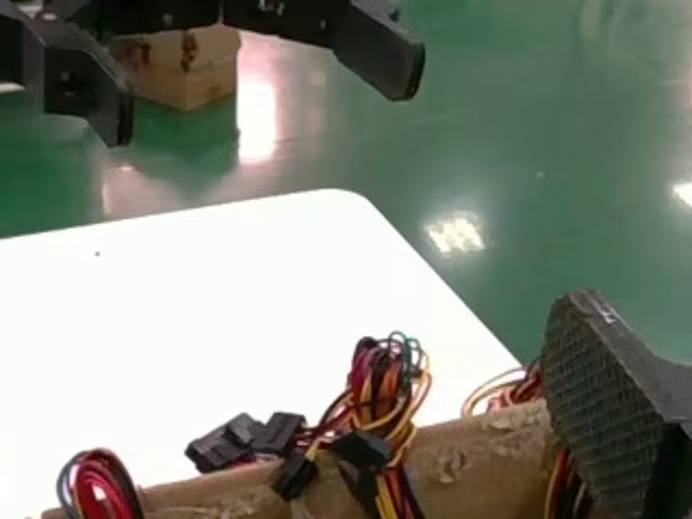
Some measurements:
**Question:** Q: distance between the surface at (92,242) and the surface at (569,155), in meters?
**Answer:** 1.744 meters

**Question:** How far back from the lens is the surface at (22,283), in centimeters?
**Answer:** 98.0 centimeters

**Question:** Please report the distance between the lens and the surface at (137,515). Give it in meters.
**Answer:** 0.356 meters

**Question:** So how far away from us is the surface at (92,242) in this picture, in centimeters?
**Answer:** 105.9 centimeters

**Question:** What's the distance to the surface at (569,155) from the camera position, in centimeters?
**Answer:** 256.3 centimeters

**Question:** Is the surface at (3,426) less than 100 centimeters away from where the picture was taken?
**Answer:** Yes

